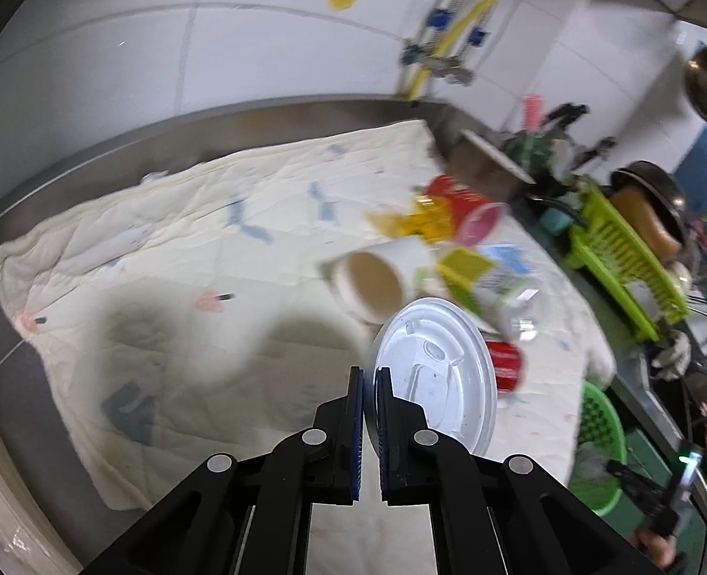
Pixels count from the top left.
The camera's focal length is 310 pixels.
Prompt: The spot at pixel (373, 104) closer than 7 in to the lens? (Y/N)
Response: N

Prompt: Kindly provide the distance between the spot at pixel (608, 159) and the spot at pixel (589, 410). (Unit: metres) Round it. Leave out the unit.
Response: 0.69

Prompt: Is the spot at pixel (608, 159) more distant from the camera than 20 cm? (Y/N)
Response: Y

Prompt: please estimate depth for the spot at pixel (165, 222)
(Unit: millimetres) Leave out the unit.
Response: 239

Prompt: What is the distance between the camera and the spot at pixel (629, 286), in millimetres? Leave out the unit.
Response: 483

